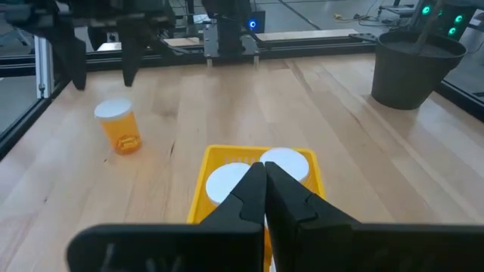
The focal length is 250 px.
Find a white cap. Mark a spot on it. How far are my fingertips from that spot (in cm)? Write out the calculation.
Where the fingertips would meet: at (266, 178), depth: about 10.9 cm
White cap: at (113, 109), depth: about 30.0 cm
Ahead = object depth - fingertip depth = 30.0 - 10.9 = 19.1 cm
Right of the fingertips: about -16.8 cm
Down from the fingertips: about -5.2 cm
Straight-line distance = sqrt(ahead^2 + right^2 + down^2) = sqrt(19.1^2 + (-16.8)^2 + (-5.2)^2) = 26.0 cm
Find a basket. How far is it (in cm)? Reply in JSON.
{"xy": [222, 155], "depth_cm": 26.5}
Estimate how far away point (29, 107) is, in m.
0.42
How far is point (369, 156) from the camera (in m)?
0.33
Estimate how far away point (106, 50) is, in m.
0.56
